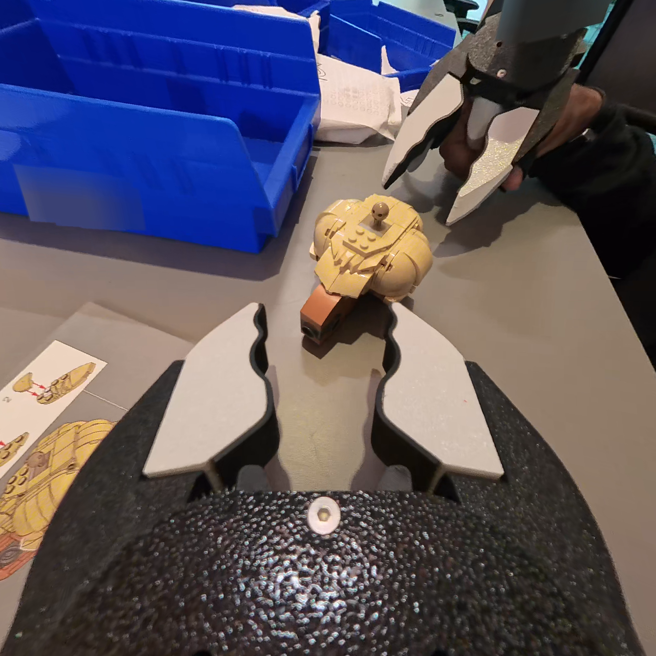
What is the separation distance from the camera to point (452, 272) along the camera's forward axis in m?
0.24

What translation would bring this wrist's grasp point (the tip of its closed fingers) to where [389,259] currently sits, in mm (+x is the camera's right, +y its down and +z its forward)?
(36, -29, 16)

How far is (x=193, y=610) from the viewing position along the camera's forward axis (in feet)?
0.13

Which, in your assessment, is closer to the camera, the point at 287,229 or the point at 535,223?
the point at 287,229

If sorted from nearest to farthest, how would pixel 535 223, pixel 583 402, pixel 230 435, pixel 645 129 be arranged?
pixel 230 435, pixel 583 402, pixel 535 223, pixel 645 129

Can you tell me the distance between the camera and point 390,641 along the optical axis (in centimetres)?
3.7

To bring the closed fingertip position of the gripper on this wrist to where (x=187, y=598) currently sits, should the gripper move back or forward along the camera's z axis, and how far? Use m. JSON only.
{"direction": "back", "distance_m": 0.103}

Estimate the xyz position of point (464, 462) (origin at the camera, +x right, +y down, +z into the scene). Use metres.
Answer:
(0.030, 0.030, 0.061)

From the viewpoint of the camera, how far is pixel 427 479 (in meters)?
0.06

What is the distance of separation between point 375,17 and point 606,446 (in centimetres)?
97.8

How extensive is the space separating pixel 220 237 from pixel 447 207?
0.757 feet

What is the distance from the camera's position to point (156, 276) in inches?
8.42

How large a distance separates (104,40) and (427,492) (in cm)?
46.5

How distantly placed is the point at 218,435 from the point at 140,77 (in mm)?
415

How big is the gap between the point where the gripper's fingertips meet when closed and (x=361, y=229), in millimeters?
54

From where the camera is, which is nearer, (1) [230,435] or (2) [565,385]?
(1) [230,435]

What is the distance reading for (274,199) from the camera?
0.634 feet

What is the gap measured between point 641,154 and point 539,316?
21.0 centimetres

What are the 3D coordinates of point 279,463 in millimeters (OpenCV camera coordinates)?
(-27, 74, 152)

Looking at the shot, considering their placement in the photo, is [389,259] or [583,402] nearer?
[389,259]

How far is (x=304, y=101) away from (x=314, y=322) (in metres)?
0.26

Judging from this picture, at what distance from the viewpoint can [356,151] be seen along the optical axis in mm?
339

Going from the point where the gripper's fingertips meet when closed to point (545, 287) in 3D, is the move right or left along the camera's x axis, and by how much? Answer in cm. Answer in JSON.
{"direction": "right", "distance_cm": 18.9}

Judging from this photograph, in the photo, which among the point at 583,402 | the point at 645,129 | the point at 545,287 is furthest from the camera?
the point at 645,129

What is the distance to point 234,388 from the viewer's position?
79mm

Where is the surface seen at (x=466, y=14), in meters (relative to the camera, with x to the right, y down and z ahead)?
(0.816, -1.850, 1.624)

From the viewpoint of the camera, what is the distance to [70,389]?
0.16 meters
